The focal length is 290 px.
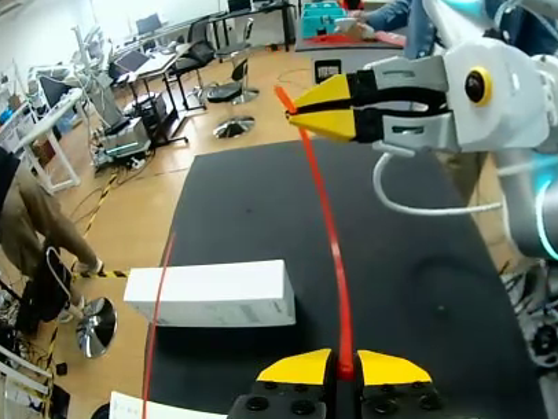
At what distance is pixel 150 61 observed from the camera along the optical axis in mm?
2121

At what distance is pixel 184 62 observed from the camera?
2.579m

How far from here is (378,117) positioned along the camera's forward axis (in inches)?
7.66

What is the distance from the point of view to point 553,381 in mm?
565

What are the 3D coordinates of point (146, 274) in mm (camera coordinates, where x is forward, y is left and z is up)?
(449, 229, -102)

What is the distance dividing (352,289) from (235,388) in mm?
265

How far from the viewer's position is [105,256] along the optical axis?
1770 millimetres

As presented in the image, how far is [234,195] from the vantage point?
2.307ft

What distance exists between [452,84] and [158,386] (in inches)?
23.06

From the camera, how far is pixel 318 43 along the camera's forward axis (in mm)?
1540

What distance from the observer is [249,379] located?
1.335 ft

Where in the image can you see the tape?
(338,260)

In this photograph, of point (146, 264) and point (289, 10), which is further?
point (289, 10)

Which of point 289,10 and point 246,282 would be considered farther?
point 289,10

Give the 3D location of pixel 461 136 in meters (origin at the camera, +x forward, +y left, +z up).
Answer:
(0.179, -0.130, 0.057)

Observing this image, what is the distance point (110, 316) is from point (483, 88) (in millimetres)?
1846

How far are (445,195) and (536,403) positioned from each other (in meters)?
0.494

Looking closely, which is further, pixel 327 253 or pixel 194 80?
pixel 194 80
